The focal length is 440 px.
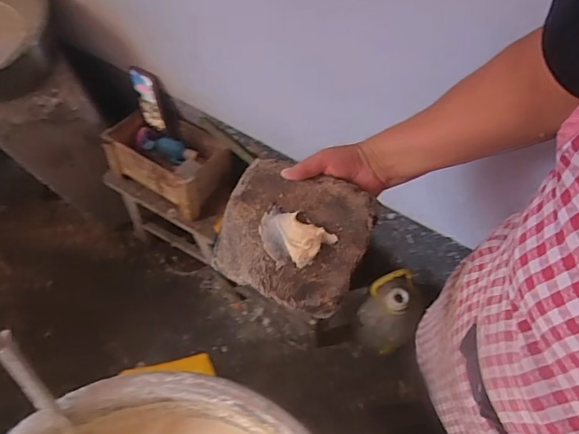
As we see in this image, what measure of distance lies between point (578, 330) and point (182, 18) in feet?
2.488

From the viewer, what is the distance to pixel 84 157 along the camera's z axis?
1.103 metres

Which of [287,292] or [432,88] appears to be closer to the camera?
[287,292]

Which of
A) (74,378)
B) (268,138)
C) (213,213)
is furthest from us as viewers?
(74,378)

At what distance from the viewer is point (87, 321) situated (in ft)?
4.550

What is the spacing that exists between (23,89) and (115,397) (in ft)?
2.421

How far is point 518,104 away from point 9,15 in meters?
0.997

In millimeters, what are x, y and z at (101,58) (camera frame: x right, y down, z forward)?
(-452, -380, 1088)

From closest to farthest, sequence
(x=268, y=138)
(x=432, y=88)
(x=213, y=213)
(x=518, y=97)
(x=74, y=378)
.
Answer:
(x=518, y=97) < (x=432, y=88) < (x=268, y=138) < (x=213, y=213) < (x=74, y=378)

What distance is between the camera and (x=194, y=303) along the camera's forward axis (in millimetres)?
1342

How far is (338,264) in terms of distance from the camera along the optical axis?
0.491 m

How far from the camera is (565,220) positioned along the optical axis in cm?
24.9

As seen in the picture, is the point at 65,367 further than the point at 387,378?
Yes

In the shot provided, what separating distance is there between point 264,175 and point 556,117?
0.992 feet

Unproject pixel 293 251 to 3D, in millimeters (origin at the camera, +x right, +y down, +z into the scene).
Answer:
(4, 38, 487)

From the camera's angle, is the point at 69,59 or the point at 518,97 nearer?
the point at 518,97

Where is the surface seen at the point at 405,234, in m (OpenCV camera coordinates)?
(0.243, 0.037, 0.924)

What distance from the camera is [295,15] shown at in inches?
26.83

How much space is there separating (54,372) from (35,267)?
0.338 m

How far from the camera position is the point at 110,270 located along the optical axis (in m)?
1.434

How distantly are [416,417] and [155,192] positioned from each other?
0.864 metres

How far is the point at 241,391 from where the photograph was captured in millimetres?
577

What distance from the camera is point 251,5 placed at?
68.8cm
